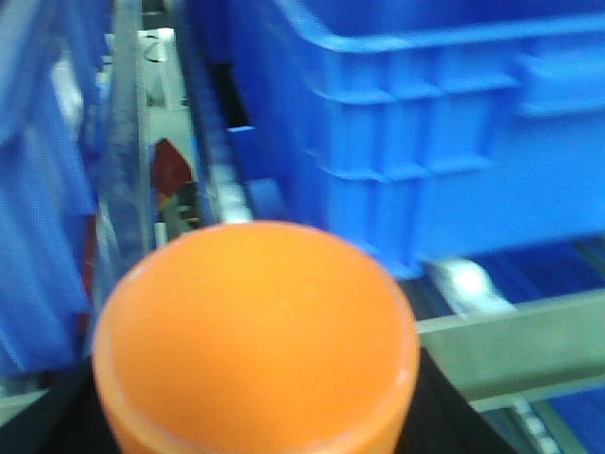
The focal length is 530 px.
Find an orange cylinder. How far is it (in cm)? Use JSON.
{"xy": [255, 342], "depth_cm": 7.7}
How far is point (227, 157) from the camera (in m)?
0.507
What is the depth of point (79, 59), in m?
0.444
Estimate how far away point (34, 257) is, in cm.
25.0
